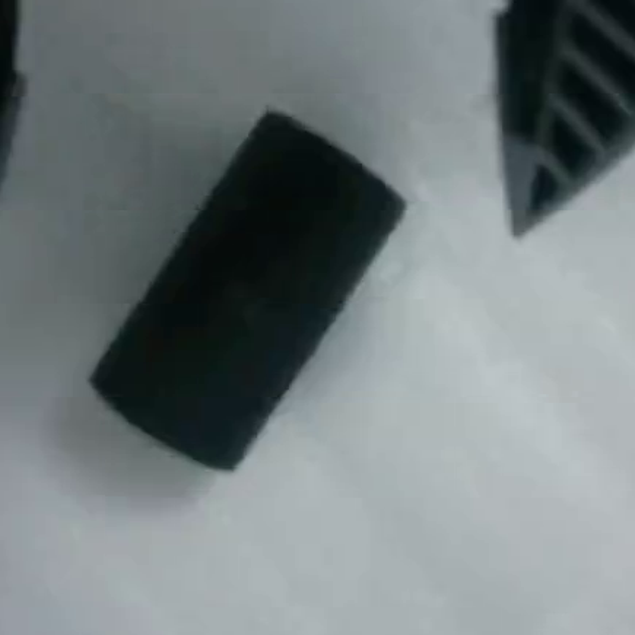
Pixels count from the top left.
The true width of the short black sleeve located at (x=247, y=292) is four centimetres.
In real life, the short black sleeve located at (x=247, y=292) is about seven centimetres long.
